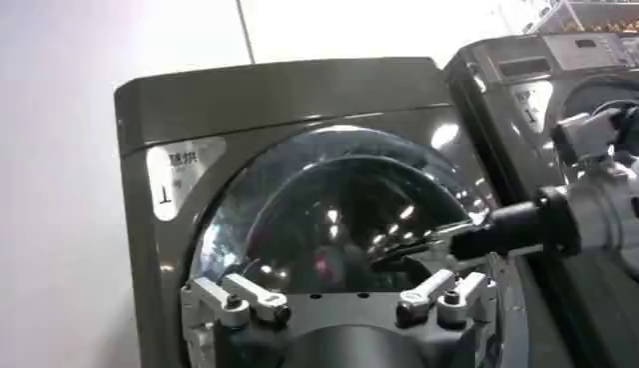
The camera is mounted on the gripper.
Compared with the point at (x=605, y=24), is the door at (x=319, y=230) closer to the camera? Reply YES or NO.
YES.

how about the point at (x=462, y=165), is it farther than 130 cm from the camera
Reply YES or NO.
NO.

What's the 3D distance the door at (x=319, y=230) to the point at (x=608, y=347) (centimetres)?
Approx. 55.1 cm.

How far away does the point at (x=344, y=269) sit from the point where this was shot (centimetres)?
Approx. 57.0 cm.

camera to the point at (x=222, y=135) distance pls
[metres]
Approx. 0.559 m.

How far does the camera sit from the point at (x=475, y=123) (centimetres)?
Approx. 75.7 cm.

